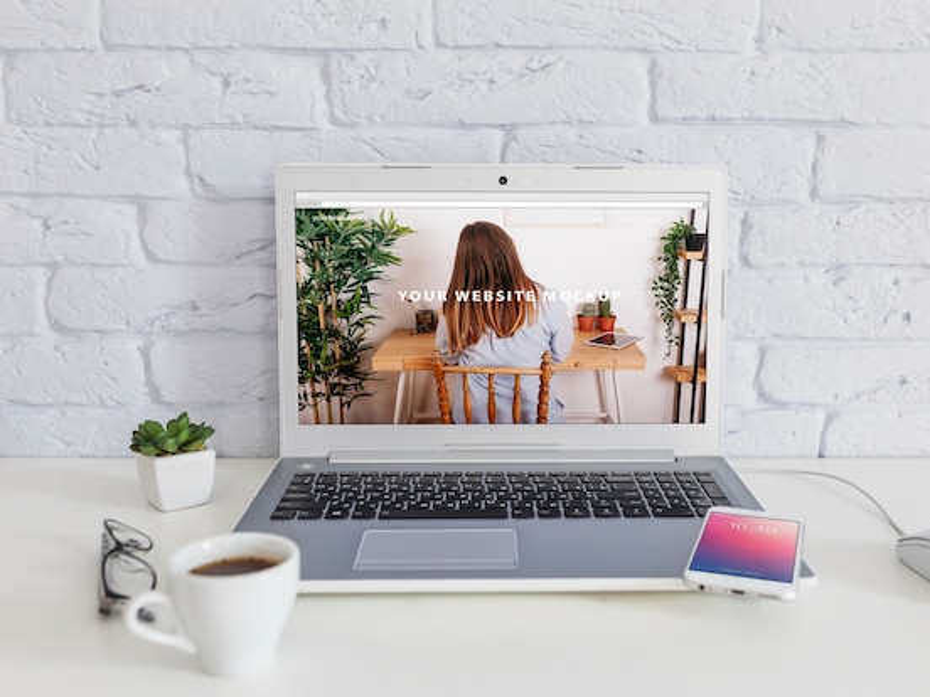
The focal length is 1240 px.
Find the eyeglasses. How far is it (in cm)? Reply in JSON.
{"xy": [123, 566], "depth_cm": 85.3}
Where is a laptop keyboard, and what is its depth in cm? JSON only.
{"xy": [497, 495], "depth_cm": 95.3}
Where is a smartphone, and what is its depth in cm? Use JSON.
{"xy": [747, 554], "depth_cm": 82.1}
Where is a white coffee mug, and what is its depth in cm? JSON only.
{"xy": [224, 601], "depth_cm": 71.3}
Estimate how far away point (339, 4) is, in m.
1.06
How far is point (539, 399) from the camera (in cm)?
105.8
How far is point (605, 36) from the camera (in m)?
1.07
